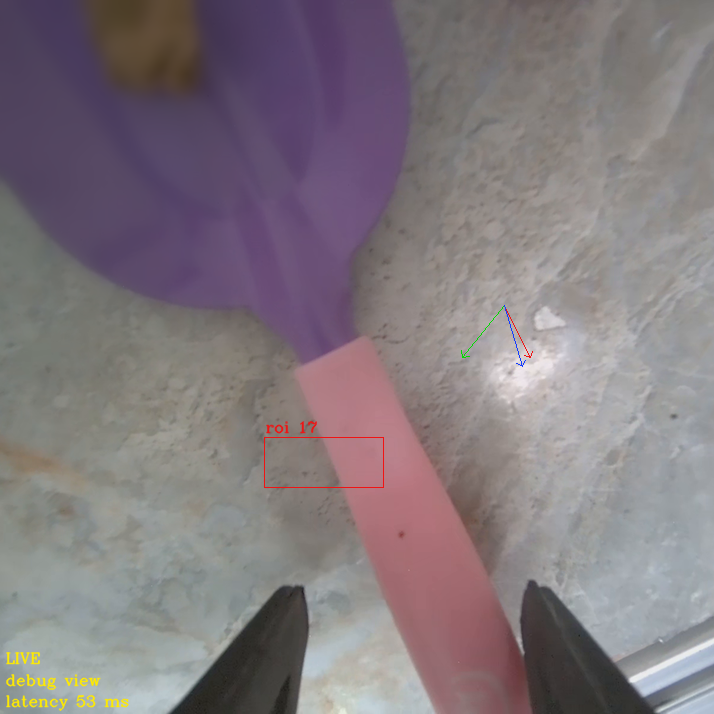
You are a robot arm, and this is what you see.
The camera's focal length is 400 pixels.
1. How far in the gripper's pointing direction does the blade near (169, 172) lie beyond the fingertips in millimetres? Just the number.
25
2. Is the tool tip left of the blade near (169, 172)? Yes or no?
no
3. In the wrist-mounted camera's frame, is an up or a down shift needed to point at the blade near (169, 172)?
up
